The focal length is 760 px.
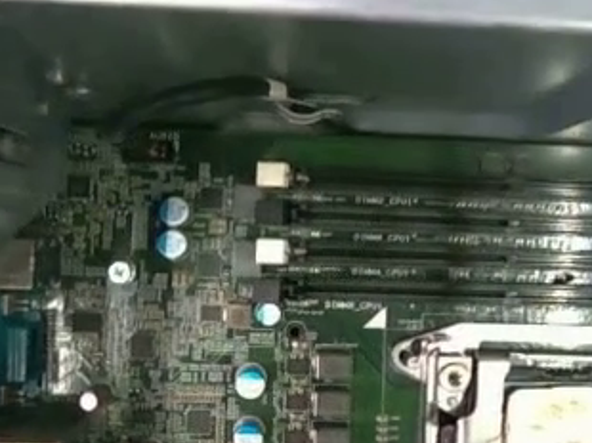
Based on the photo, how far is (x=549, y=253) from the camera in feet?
0.718

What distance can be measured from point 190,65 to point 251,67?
1.3 cm

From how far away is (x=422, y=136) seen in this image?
213mm

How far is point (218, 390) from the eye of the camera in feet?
0.707

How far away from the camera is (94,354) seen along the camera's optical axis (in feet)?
0.702

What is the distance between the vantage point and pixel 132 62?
14.2 centimetres

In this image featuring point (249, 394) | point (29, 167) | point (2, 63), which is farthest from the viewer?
point (249, 394)

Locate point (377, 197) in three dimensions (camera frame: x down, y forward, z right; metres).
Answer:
(-0.007, 0.216, 0.023)

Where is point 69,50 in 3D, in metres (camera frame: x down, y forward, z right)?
(-0.030, 0.134, -0.040)

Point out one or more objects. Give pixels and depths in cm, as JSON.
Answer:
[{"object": "round capacitors", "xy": [249, 430], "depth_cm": 20.8}]

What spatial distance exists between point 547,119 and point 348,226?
0.061 meters

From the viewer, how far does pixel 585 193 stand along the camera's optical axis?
21.9 cm

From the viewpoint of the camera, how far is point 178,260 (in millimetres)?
216

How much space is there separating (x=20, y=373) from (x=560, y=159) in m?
0.163

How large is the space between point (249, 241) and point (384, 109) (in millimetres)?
53

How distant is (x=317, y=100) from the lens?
0.188 m

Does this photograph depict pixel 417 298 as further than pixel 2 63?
Yes
